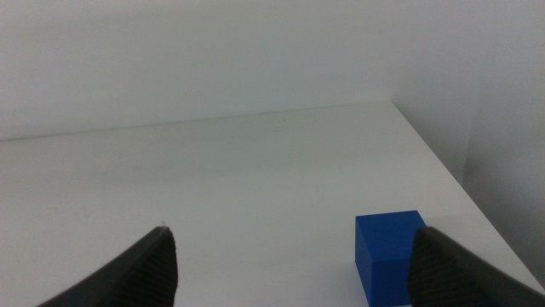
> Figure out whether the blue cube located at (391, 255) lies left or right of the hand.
Should be right.
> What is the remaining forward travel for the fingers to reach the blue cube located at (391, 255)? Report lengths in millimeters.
Around 126mm to go.
